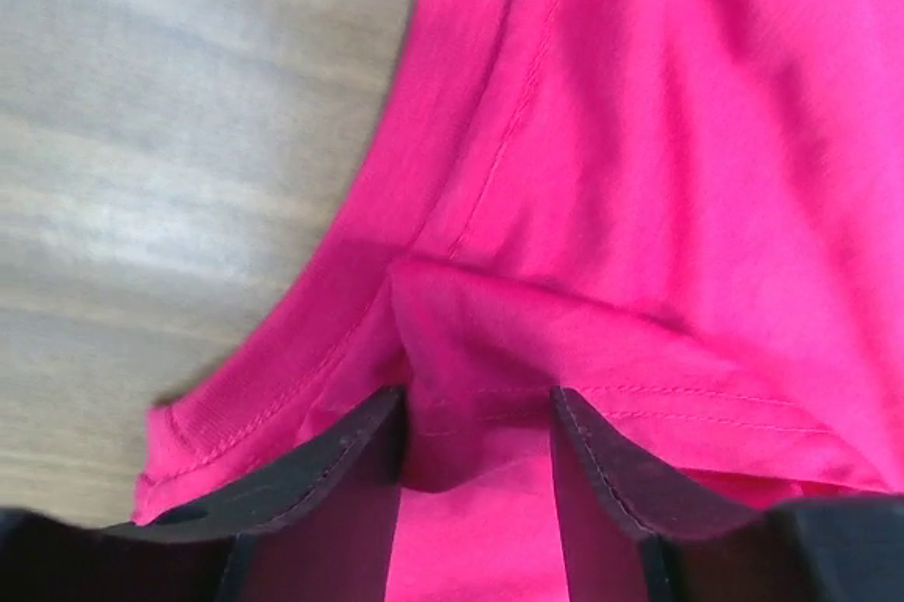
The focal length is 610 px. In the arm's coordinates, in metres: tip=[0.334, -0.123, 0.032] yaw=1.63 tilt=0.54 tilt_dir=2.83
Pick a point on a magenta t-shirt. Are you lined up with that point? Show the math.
Magenta t-shirt: pixel (676, 184)
Where the gripper would land: (478, 398)
Error right in the image ≈ 0.053 m
Error up in the image ≈ 0.048 m
Image right, in the arm's axes = (cos(yaw), sin(yaw)) = (cos(1.63), sin(1.63)) = (-0.059, 0.998)
Image up, in the arm's axes = (-sin(yaw), cos(yaw)) = (-0.998, -0.059)
Move = error right × image right + error up × image up = 0.053 × (-0.059, 0.998) + 0.048 × (-0.998, -0.059) = (-0.051, 0.050) m
Goal = tip + move = (0.334, -0.123) + (-0.051, 0.050) = (0.283, -0.073) m
Distance to move = √((-0.051)² + 0.050²) = 0.071 m
Lined up (within 0.02 m)? 0.071 ≥ 0.02, so no
